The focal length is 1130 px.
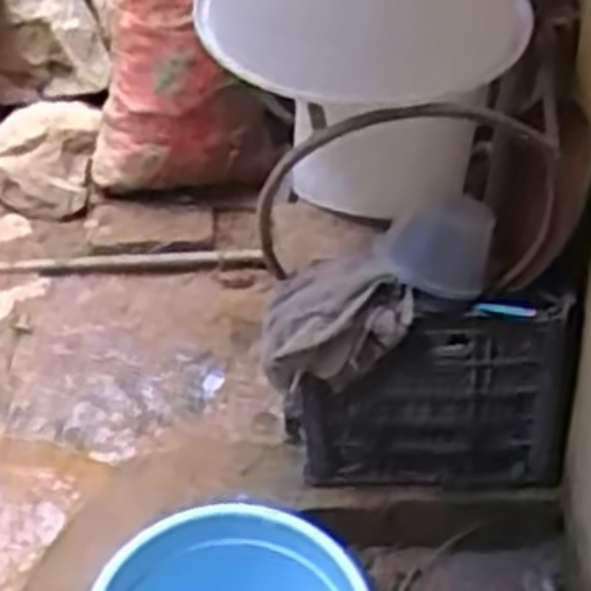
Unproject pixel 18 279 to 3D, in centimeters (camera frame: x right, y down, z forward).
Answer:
(-52.2, -2.9, 211.7)

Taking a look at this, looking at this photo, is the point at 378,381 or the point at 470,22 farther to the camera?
the point at 378,381

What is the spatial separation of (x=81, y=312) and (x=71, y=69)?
0.513 m

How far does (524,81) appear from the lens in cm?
163.3

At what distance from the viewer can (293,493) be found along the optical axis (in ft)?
5.183

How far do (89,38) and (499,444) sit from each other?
121.0 centimetres

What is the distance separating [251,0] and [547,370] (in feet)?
1.915

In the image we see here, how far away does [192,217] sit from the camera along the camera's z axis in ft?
7.069

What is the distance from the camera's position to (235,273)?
212.2cm

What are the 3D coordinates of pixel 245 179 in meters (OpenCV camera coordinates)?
(-0.097, -0.222, 2.187)

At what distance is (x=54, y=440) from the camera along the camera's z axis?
5.906 feet

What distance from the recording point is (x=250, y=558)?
1348 millimetres

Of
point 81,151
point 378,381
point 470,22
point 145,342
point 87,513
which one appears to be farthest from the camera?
point 81,151

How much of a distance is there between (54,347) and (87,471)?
313 millimetres

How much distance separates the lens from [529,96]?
1.641m

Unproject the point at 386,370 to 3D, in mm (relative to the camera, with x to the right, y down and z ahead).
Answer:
(118, 98, 1485)

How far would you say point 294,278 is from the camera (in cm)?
145.1

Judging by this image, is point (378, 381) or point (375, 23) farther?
point (378, 381)

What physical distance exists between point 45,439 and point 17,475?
0.281ft

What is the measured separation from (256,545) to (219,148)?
3.373 feet

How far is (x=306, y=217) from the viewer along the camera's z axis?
1.517 m

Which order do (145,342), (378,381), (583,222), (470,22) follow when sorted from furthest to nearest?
1. (145,342)
2. (378,381)
3. (583,222)
4. (470,22)
